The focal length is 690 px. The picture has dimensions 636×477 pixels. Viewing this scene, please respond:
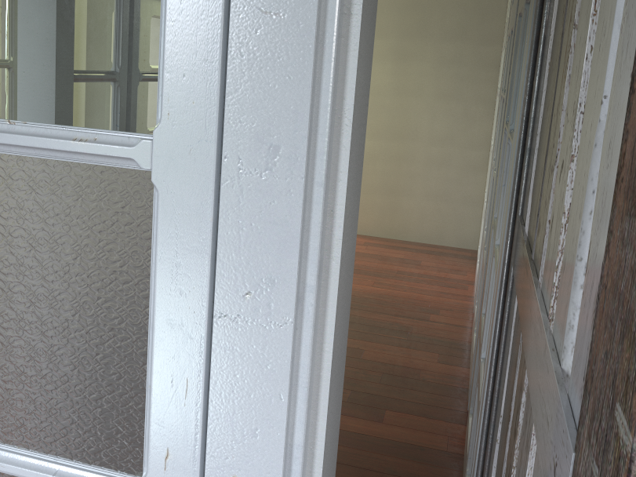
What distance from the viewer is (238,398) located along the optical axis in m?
0.80

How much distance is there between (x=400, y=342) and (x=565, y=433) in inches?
155

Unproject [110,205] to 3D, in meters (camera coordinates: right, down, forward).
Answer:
(-0.25, -0.04, 0.81)

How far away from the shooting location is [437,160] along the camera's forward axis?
7.01 m

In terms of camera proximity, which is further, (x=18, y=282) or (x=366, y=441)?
(x=366, y=441)

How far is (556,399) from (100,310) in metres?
0.53

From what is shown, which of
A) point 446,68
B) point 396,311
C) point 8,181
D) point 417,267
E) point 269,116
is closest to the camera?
point 269,116

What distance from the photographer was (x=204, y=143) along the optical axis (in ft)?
2.47

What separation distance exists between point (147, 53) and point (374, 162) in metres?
6.47

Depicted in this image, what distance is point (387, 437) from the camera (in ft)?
11.2

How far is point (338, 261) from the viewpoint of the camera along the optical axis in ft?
2.53

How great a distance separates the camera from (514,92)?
2410 millimetres

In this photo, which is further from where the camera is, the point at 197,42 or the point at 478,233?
the point at 478,233

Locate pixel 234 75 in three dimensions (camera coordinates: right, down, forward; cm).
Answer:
(-9, -17, 72)

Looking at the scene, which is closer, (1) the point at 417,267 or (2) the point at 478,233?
(1) the point at 417,267

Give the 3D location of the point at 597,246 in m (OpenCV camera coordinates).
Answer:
(0.26, 0.01, 0.66)

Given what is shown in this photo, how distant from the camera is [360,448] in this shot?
3284 millimetres

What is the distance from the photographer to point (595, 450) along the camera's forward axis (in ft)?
1.78

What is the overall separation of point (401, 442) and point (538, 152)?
2.25 meters

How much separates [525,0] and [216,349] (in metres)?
2.01

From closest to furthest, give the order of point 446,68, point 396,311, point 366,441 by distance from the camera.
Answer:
point 366,441
point 396,311
point 446,68

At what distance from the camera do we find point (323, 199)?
74 centimetres

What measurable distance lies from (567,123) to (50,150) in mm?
699
